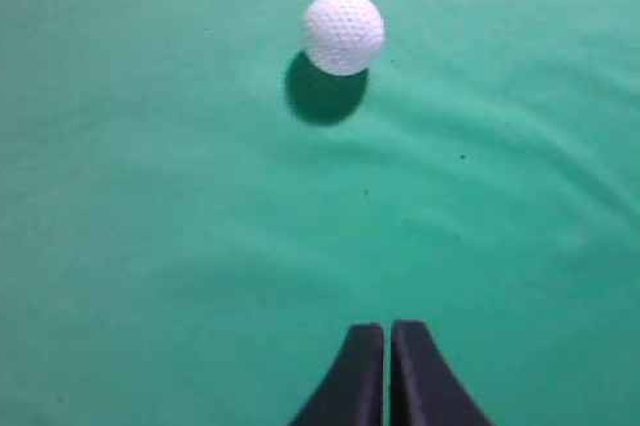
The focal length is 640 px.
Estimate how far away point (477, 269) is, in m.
0.304
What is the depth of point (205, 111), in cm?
30.8
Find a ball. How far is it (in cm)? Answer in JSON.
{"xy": [344, 24], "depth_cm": 28.5}
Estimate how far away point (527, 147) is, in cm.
32.6
